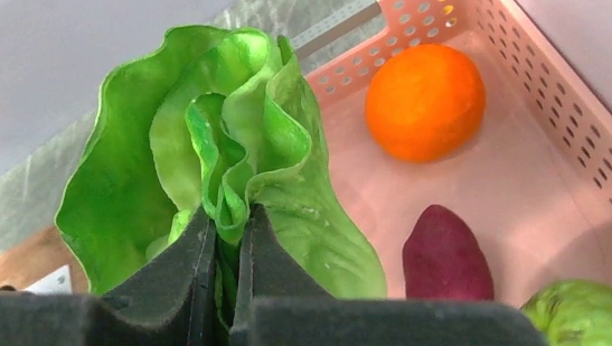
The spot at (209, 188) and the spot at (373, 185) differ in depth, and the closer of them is the spot at (209, 188).
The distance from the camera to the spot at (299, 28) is 45.6 centimetres.
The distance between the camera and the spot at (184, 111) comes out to 15.4 centimetres.
